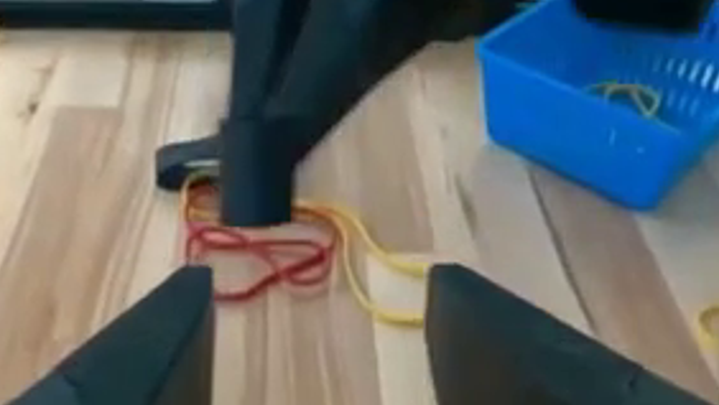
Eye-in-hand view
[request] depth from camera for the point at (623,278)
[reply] Roughly 39 cm.
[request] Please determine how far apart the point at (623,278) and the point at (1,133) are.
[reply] Roughly 32 cm.
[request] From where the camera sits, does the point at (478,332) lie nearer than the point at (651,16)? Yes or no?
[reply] Yes.
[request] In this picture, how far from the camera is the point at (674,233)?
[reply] Roughly 41 cm.
